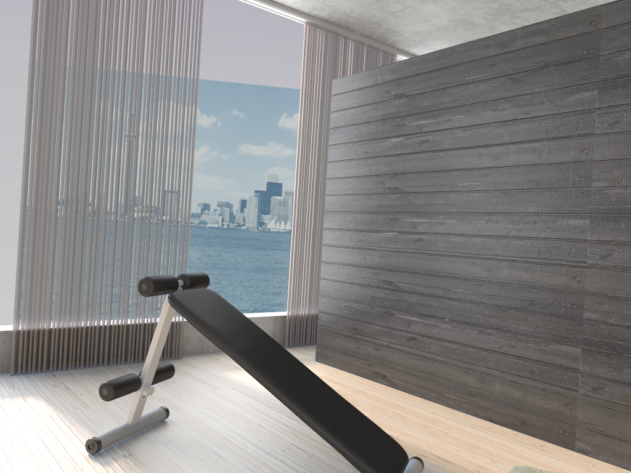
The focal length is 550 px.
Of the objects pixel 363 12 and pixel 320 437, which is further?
pixel 363 12

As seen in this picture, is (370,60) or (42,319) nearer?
(42,319)

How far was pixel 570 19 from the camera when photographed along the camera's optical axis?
8.94ft

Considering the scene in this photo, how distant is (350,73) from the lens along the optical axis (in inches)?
192

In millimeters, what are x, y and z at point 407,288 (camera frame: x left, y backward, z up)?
(-586, -3474, -331)

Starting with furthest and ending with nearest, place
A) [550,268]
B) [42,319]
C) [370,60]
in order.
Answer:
[370,60]
[42,319]
[550,268]

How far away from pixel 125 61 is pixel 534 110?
2579 millimetres

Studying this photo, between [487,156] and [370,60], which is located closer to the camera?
[487,156]

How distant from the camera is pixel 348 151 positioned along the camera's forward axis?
397cm

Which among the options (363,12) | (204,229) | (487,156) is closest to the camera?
(487,156)

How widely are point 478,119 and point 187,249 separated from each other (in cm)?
217

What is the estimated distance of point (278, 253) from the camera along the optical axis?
33378 millimetres

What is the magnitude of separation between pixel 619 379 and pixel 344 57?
342cm

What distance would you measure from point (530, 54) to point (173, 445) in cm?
262

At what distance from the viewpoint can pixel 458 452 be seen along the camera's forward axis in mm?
2515

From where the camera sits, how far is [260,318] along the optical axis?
4.48 metres

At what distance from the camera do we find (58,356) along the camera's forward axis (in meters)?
3.47

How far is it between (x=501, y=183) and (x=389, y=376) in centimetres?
144

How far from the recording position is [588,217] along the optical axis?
2.61 metres

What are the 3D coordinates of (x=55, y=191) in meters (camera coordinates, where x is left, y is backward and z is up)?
(1.61, -3.39, 0.28)

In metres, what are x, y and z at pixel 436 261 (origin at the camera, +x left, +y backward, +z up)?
(-0.73, -3.31, -0.15)

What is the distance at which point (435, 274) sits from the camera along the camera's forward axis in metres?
3.31

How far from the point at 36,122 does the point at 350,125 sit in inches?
81.2
